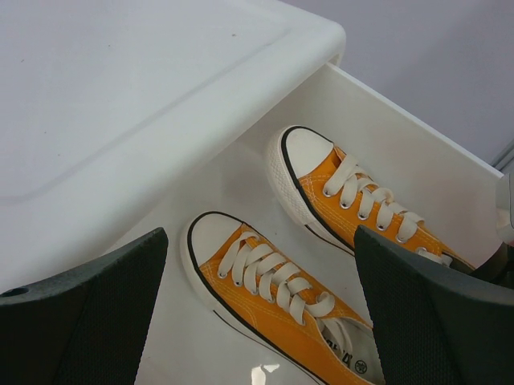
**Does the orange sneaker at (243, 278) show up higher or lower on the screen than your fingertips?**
lower

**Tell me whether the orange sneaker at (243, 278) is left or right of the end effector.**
left

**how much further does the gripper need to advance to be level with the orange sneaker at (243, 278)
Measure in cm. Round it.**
about 4 centimeters

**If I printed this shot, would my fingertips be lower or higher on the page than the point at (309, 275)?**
higher

